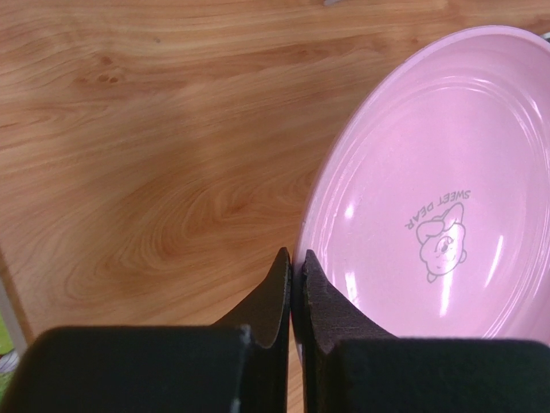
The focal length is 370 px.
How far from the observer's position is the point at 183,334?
34mm

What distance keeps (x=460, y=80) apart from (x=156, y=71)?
176mm

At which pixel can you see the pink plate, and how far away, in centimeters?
(462, 190), 17.0 centimeters

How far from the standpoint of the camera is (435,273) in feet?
0.567

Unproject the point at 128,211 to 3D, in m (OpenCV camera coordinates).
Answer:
(-0.086, 0.003, 0.226)

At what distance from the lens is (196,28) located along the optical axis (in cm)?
24.8

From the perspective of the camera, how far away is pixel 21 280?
0.200 metres

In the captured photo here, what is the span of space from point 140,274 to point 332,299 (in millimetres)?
166

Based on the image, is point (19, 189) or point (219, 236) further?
point (219, 236)

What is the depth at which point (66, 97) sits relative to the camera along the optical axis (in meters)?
0.212

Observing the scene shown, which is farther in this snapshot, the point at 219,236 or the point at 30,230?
the point at 219,236

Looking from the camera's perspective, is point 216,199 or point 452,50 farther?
point 216,199

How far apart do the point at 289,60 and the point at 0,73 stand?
0.177 m

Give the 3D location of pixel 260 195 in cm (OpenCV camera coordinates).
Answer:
(-1.0, -0.8, 26.7)

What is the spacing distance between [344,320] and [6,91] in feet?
0.695

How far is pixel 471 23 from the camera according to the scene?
395 mm

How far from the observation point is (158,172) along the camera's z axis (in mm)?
234

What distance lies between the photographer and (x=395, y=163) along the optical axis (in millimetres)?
151
